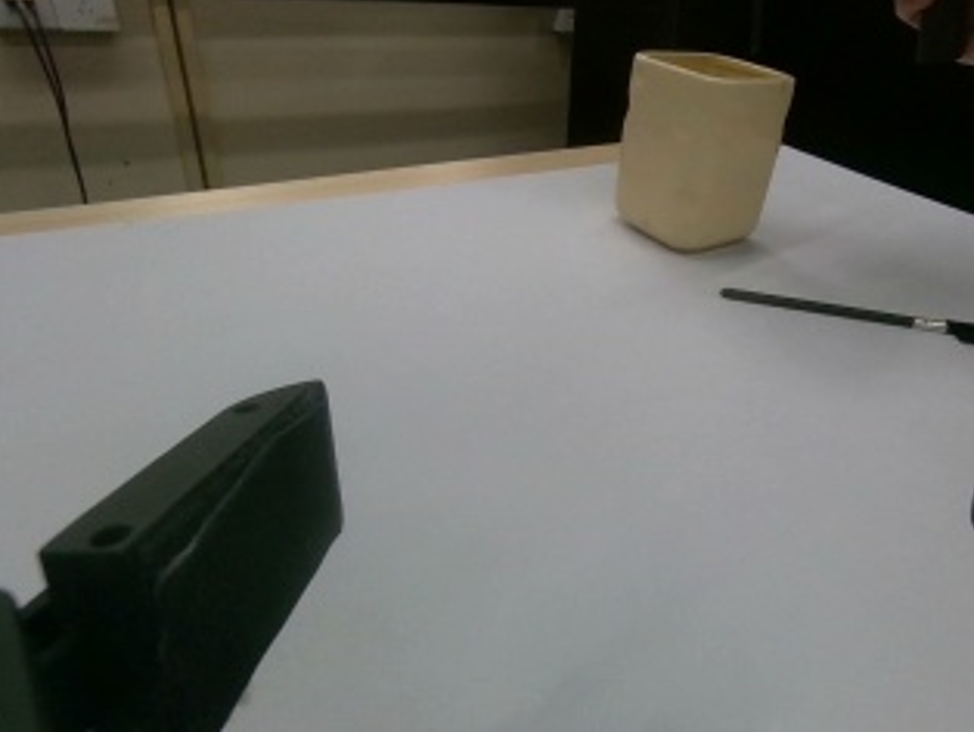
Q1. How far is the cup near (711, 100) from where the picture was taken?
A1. roughly 0.383 m

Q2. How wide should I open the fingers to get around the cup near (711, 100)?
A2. roughly 0.100 m

